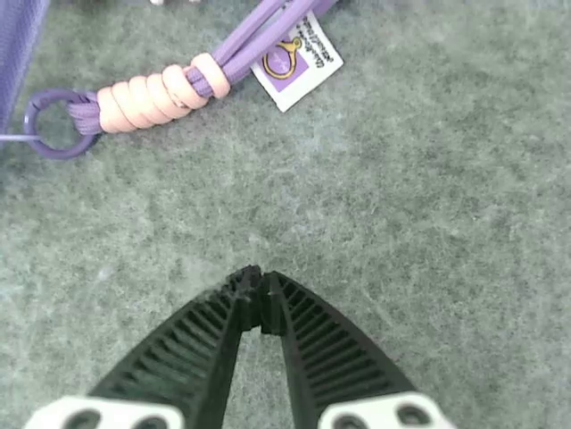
### Which is the closer of the two, pixel [217, 343] or pixel [257, 167]?
Pixel [217, 343] is in front.

### Straight-line distance, pixel [217, 343] to pixel [81, 339]? Round it.
Roughly 7 centimeters.

### In this picture, how far from the camera is pixel [81, 339]? Round it.
Estimated at 14 centimeters.

